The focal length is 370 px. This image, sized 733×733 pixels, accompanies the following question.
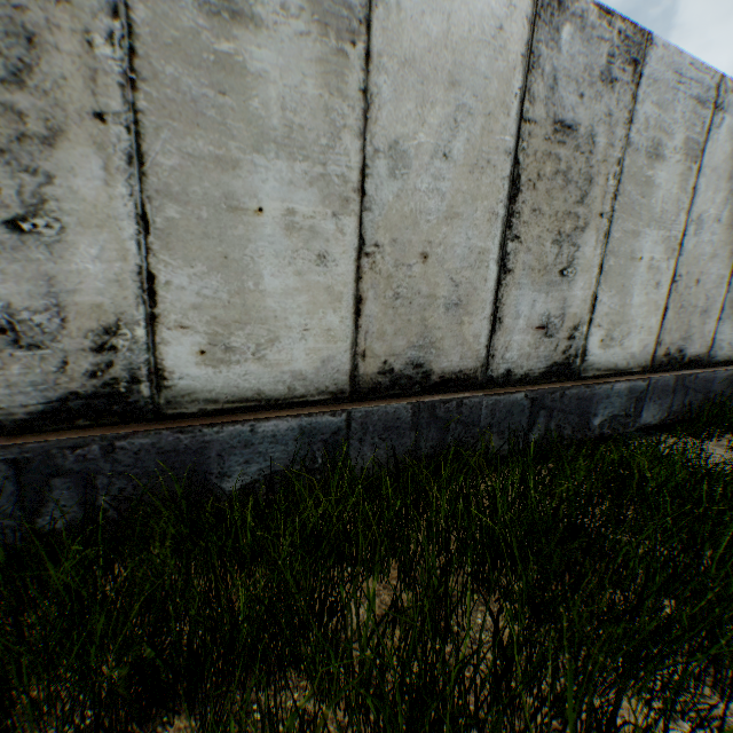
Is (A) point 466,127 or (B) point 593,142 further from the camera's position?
(B) point 593,142

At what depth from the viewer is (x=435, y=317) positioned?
279cm

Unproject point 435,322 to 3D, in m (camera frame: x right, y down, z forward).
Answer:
(0.53, -0.34, 2.80)

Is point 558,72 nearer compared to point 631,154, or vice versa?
point 558,72

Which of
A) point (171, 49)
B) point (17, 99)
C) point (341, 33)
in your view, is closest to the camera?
point (17, 99)

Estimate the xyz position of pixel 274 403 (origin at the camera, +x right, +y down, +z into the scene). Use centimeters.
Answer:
(-61, 25, 242)

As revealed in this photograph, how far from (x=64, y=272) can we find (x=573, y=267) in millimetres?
3675

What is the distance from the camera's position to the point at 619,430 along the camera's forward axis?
416 centimetres

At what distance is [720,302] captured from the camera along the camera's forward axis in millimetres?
4512

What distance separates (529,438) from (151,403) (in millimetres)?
3189

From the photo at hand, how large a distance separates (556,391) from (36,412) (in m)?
3.90

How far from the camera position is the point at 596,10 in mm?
2736

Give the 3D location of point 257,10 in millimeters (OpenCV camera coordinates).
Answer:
(-560, -1821, 1877)

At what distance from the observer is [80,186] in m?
1.75

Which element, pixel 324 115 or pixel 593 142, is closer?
pixel 324 115

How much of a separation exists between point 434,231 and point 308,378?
137 cm

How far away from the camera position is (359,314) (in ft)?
8.26

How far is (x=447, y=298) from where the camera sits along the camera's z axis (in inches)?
110

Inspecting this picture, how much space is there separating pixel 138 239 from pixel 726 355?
673cm

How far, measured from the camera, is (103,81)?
1.70 m

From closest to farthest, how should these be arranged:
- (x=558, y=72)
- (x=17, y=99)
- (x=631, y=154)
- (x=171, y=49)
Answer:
(x=17, y=99) → (x=171, y=49) → (x=558, y=72) → (x=631, y=154)

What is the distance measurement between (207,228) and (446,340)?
1.82 meters

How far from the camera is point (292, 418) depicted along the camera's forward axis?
246cm
